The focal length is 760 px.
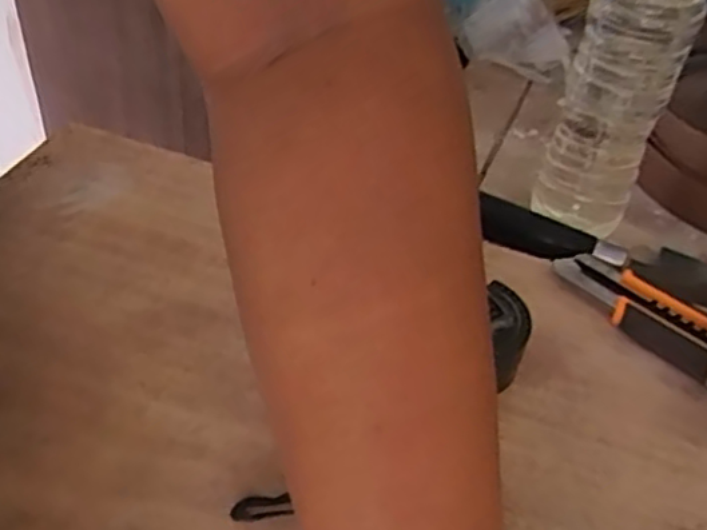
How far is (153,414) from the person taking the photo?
13.66 inches

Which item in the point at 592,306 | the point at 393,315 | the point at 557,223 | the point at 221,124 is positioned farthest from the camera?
the point at 557,223

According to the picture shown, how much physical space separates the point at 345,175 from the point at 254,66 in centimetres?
5.1

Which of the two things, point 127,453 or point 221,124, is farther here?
point 127,453

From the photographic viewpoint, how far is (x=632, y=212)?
0.50m

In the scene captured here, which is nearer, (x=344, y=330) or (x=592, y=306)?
(x=344, y=330)

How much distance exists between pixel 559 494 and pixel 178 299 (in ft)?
0.70

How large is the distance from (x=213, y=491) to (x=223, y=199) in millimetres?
139

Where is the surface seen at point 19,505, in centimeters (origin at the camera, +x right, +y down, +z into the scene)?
(-14.3, 10.2, 30.8)

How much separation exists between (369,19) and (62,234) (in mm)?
279

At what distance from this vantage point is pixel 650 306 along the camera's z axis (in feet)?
1.32

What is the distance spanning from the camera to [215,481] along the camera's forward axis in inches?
12.74

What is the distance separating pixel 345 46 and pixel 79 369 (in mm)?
221

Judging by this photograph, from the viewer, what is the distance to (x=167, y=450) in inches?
13.19

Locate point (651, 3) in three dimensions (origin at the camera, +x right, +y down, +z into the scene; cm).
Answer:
(14.5, -12.8, 39.2)

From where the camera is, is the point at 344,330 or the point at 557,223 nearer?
the point at 344,330

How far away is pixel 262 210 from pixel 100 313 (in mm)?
192

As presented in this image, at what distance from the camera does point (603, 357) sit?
0.39 metres

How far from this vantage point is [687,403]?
0.38 m

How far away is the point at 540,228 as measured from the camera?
464mm

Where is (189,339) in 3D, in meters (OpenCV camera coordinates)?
(-0.085, 0.039, 0.383)

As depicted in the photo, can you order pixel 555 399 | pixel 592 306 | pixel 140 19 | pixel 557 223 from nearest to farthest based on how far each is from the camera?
pixel 555 399 → pixel 592 306 → pixel 557 223 → pixel 140 19

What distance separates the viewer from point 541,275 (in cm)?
43.3
